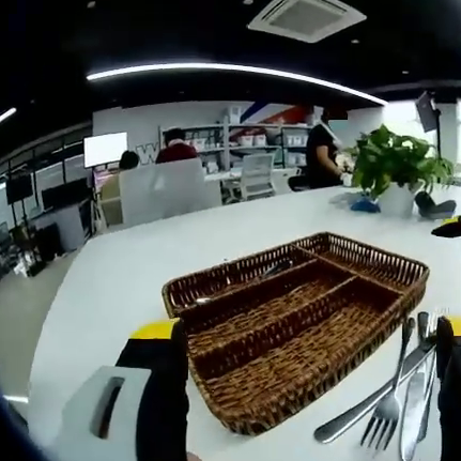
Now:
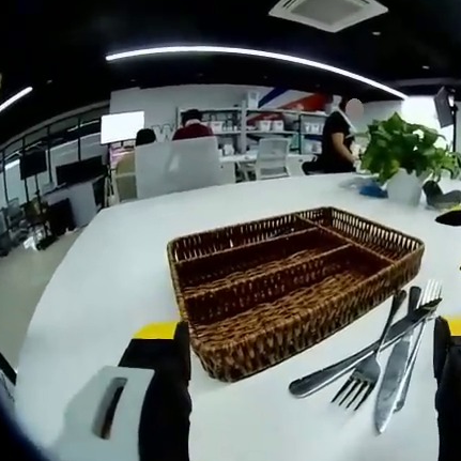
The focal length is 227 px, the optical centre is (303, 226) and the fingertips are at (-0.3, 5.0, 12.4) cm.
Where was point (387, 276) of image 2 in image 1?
[397, 309]
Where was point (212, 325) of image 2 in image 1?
[223, 377]
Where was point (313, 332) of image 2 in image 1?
[331, 377]
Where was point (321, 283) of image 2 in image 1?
[329, 321]
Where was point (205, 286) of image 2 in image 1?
[209, 333]
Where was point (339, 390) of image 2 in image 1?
[364, 431]
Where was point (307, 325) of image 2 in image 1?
[325, 375]
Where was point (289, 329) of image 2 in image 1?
[309, 383]
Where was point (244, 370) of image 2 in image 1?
[266, 424]
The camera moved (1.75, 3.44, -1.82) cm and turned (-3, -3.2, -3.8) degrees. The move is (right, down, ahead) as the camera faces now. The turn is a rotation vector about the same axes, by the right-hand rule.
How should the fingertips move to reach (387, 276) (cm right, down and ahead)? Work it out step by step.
Same point in image 1: (397, 309)
Lens distortion: too large to triangulate
Depth: about 26.4 cm
Right of the camera: about 10.4 cm
Down from the camera: about 6.2 cm
Offset = (right, down, depth) - fingertips = (10.4, 6.2, 26.4) - (-0.3, 5.0, 12.4) = (10.7, 1.2, 14.0) cm
Between the fingers? no
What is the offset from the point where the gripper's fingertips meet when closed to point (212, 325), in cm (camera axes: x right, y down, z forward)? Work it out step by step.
Same point in image 1: (223, 377)
Lens distortion: too large to triangulate
Depth: about 22.3 cm
Right of the camera: about -10.3 cm
Down from the camera: about 11.1 cm
Offset = (right, down, depth) - fingertips = (-10.3, 11.1, 22.3) - (-0.3, 5.0, 12.4) = (-10.0, 6.1, 9.9) cm
Between the fingers? no
